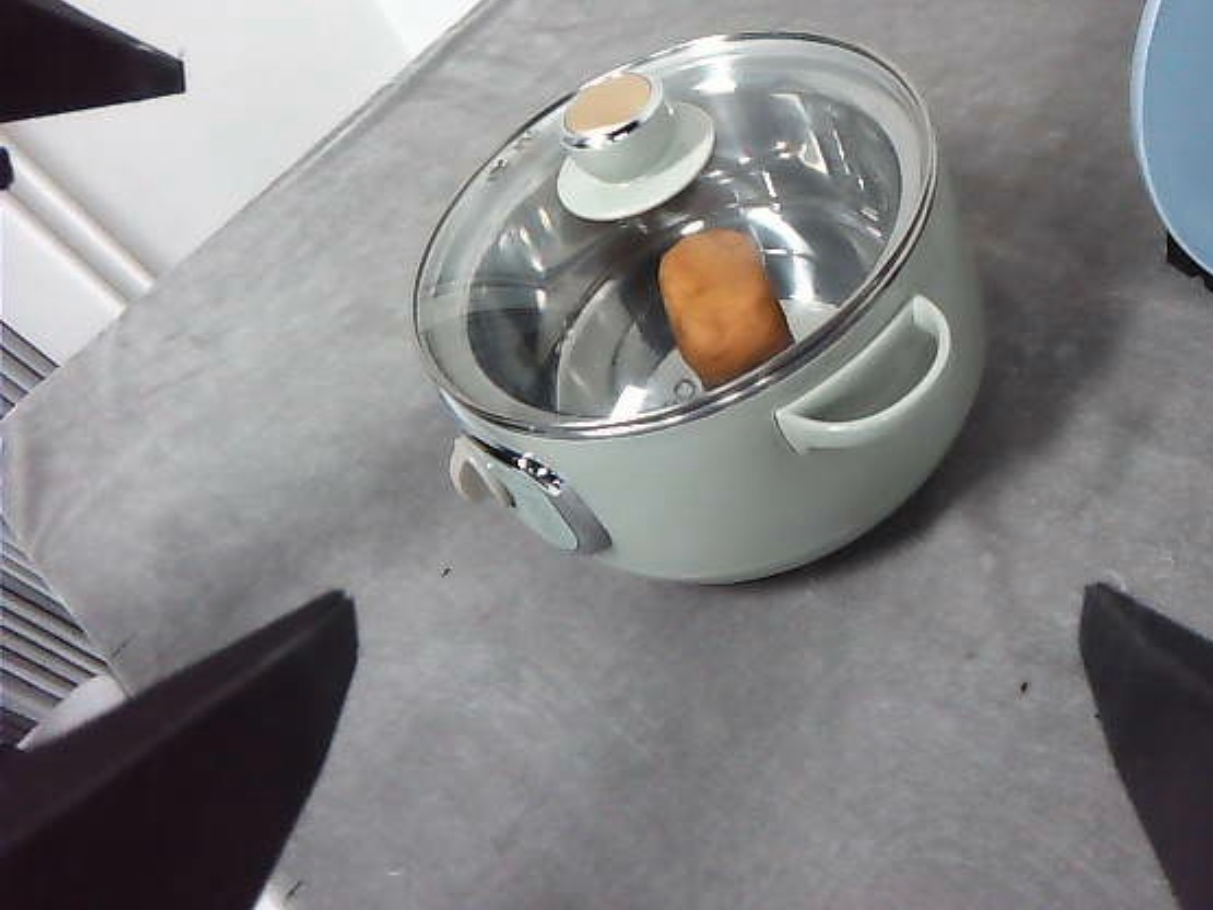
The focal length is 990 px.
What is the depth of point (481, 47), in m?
0.900
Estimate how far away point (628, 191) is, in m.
0.392
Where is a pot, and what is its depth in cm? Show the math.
Pixel: (648, 471)
Endpoints: (439, 389), (964, 243)
Size in the image = sqrt((964 - 439)**2 + (389 - 243)**2) = 545 px
Real size ~ 22.4 cm
Distance = focal length * real size / size in the image = 990 * 22.4 / 545 = 40.7 cm
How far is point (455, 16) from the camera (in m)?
1.443
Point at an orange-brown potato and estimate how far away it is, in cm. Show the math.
Pixel: (715, 287)
Endpoints: (671, 323), (769, 285)
Size in the image = sqrt((769 - 671)**2 + (323 - 285)**2) = 105 px
Real size ~ 4.8 cm
Distance = focal length * real size / size in the image = 990 * 4.8 / 105 = 45.3 cm
